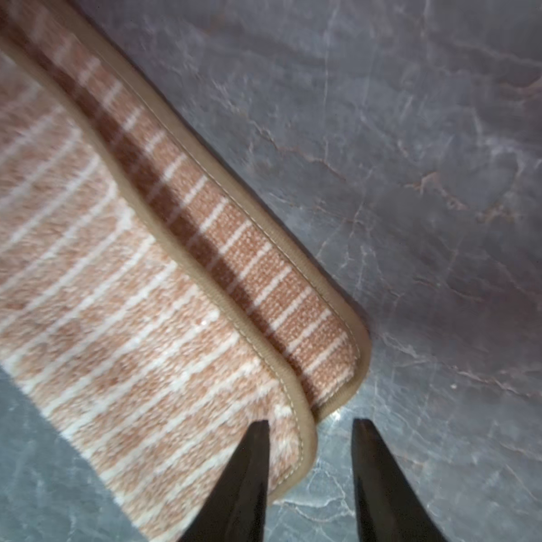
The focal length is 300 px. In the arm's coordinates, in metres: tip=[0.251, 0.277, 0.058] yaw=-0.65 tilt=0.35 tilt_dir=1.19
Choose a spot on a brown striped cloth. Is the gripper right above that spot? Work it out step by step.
Brown striped cloth: pixel (84, 240)
Going straight down, the gripper lands at: (318, 365)
Gap right in the picture ≈ -0.112 m
Gap up in the picture ≈ 0.055 m
Picture right, in the arm's axes = (cos(yaw), sin(yaw)) = (cos(-0.65), sin(-0.65)) = (0.796, -0.605)
Picture up, in the arm's axes = (-sin(yaw), cos(yaw)) = (0.605, 0.796)
Move = gap right × picture right + gap up × picture up = -0.112 × (0.796, -0.605) + 0.055 × (0.605, 0.796) = (-0.056, 0.112) m
Target = tip + move = (0.251, 0.277) + (-0.056, 0.112) = (0.195, 0.389) m
Length of the move = √((-0.056)² + 0.112²) = 0.125 m
Lined up (within 0.02 m)? 0.125 ≥ 0.02, so no
